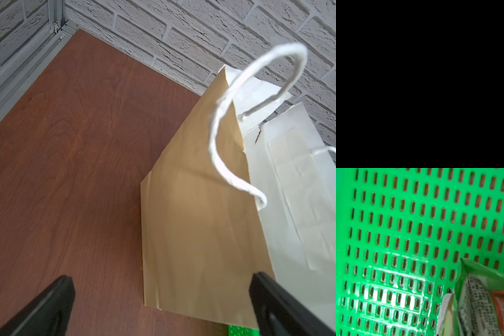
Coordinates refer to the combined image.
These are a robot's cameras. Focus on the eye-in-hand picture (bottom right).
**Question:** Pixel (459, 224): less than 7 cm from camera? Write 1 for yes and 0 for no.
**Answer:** 0

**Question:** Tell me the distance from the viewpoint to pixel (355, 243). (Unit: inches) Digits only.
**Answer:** 4.9

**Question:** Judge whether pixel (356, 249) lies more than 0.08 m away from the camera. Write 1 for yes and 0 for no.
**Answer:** 1

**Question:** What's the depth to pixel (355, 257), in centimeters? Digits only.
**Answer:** 12.6

